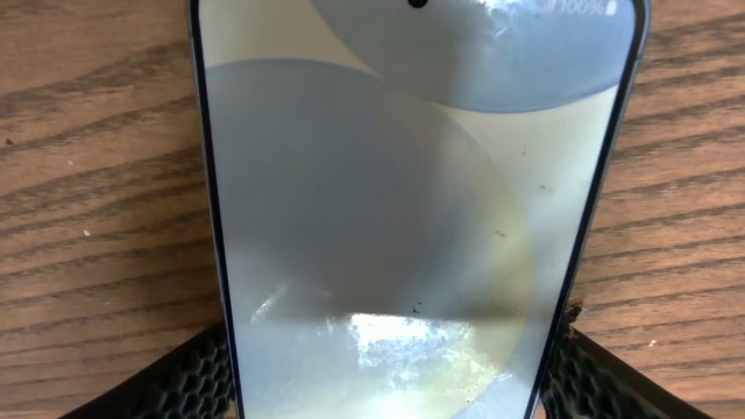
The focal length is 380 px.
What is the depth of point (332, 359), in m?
0.087
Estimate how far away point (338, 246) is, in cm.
7.6
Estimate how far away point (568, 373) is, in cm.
7.9
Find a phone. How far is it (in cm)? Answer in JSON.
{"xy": [412, 118], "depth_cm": 6.6}
